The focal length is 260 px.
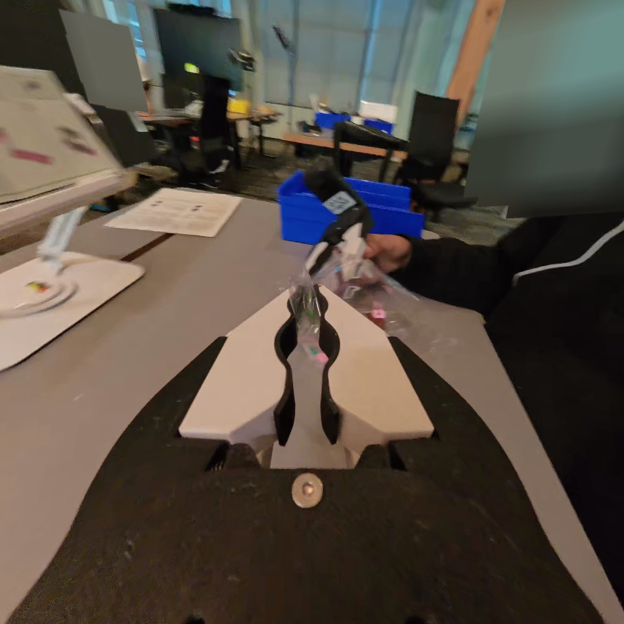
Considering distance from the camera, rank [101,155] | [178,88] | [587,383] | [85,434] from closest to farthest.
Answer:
[85,434] → [587,383] → [101,155] → [178,88]

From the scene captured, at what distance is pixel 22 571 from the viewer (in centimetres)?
15.9

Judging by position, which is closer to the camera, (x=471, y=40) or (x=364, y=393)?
(x=364, y=393)

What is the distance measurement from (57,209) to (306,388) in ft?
1.010

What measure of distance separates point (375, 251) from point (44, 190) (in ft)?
1.240

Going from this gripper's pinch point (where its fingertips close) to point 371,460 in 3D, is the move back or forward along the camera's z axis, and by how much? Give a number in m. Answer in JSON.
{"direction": "back", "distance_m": 0.095}

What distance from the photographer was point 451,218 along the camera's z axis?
127.24 inches

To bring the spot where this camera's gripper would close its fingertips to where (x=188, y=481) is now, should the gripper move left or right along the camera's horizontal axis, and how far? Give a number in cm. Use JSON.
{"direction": "left", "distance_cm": 2.4}

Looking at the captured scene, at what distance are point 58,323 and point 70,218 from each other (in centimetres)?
14.2

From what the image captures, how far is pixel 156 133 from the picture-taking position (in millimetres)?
2228

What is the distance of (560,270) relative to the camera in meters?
0.303

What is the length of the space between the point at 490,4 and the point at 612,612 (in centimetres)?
311.8

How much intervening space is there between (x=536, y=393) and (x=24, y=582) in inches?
17.72

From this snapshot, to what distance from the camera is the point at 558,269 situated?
0.999 feet

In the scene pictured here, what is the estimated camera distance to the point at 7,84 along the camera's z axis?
0.810ft

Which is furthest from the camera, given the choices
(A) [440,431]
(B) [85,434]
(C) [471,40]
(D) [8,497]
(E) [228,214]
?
(C) [471,40]

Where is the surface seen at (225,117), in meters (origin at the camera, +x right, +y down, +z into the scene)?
(-0.691, -1.546, 2.081)

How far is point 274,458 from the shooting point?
0.225m

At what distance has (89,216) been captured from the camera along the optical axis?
83.48 inches

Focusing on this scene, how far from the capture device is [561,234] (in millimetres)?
316

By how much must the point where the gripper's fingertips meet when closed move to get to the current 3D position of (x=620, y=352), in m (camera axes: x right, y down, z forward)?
(0.278, 0.051, 0.084)

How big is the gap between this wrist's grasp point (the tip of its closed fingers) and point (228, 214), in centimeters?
57.8

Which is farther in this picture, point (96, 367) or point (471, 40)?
point (471, 40)

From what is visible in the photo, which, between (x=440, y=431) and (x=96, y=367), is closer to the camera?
(x=440, y=431)

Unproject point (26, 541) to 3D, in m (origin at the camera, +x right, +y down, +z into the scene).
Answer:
(-0.185, 0.148, 0.169)

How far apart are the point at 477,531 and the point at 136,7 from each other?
8.167 m

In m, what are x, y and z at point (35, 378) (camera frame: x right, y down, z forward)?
(-0.272, 0.065, 0.258)
